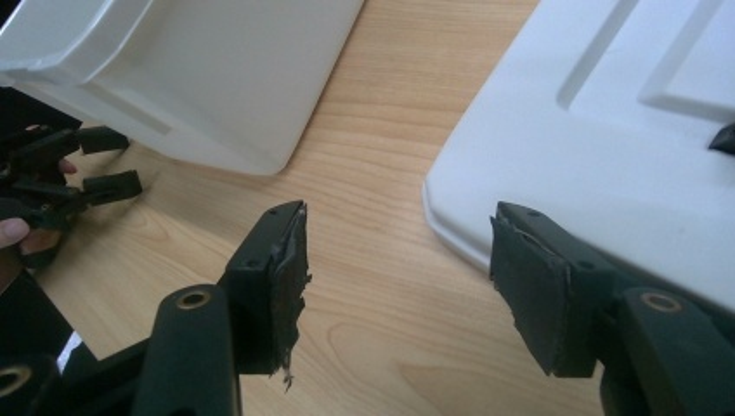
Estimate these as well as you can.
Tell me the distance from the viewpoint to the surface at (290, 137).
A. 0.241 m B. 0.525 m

A. 0.241 m

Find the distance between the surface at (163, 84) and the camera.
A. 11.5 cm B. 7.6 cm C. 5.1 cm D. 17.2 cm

D. 17.2 cm

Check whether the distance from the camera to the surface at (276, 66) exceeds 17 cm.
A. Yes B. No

A. Yes

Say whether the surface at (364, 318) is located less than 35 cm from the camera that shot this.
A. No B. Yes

B. Yes

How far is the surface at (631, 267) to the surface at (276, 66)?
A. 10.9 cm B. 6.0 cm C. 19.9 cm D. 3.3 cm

C. 19.9 cm

